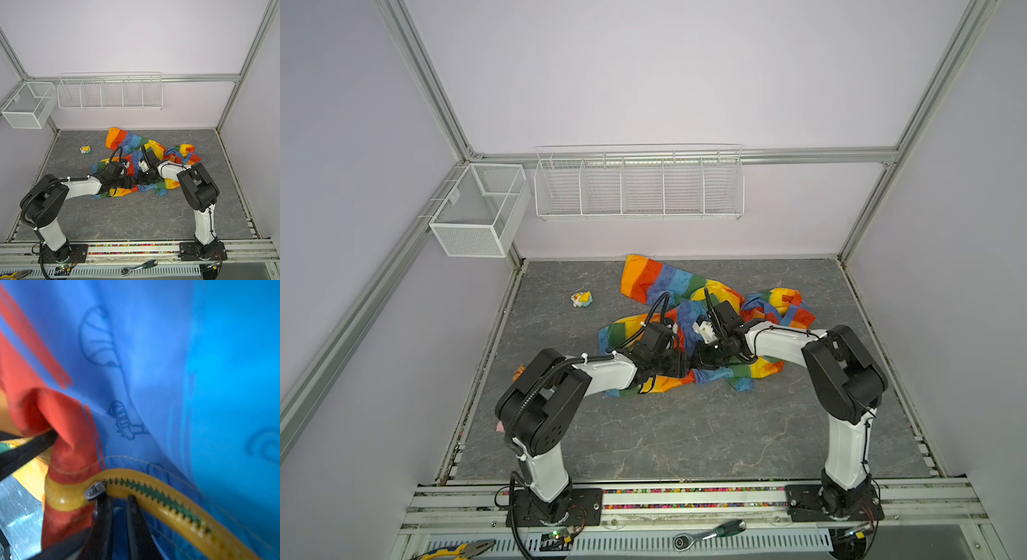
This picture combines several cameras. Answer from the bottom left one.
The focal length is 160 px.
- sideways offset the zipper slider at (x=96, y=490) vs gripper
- Around 1.3 centimeters left.
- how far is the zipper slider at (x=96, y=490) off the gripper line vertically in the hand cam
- About 0.7 centimeters up.
